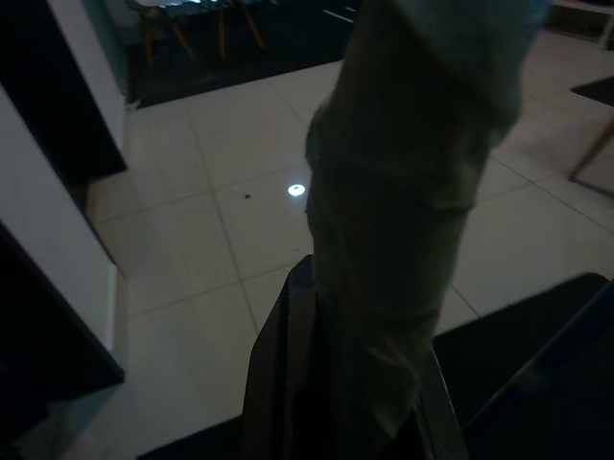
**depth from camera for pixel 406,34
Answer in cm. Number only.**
4.7

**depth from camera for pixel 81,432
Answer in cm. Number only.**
81.4

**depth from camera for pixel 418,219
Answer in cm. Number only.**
5.4

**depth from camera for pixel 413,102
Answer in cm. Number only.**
4.9

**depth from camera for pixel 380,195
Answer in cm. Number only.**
5.5

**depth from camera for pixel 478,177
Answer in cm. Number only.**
5.4

